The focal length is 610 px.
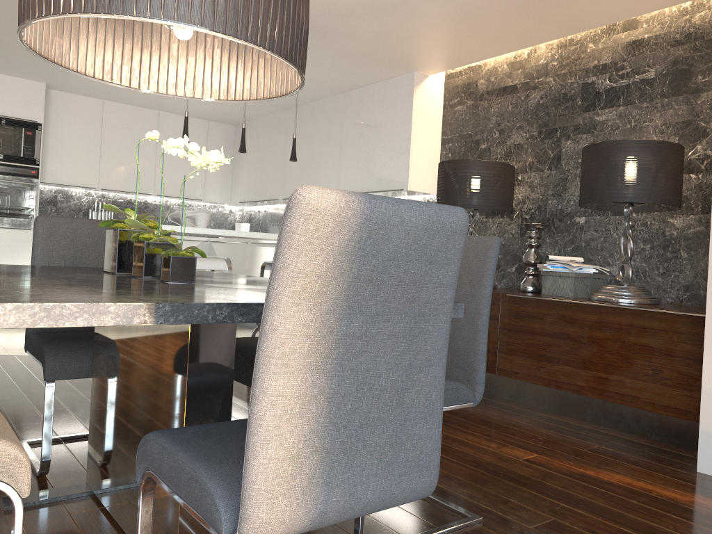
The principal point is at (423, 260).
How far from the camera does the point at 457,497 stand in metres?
2.25

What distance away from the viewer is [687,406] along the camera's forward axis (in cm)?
303

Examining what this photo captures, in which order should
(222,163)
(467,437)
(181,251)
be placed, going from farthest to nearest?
(467,437) → (222,163) → (181,251)

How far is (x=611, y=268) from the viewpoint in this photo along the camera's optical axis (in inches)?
164

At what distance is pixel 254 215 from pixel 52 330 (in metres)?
5.78

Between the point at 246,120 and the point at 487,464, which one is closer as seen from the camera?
the point at 487,464

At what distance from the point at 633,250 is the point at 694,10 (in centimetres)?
157

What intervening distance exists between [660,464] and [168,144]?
2.47 metres

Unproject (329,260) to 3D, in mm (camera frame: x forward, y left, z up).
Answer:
(942, 144, 1)

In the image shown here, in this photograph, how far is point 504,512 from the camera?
2.14 m

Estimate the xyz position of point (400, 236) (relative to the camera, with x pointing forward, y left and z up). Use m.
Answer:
(1.02, 0.04, 0.04)

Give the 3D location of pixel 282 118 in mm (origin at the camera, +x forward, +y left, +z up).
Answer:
(7066, 1623, 1645)

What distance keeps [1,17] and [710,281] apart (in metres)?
5.16

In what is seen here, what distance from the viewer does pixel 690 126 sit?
380 centimetres

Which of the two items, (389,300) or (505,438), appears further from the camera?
(505,438)

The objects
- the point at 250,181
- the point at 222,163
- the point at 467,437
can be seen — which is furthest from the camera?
the point at 250,181

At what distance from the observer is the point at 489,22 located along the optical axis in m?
4.14

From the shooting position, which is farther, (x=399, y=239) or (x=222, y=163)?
(x=222, y=163)

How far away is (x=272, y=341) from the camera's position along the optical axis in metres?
0.92

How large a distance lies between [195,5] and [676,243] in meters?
3.20

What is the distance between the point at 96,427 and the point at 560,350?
96.6 inches

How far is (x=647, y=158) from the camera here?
3.44 meters

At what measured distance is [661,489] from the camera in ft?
8.09
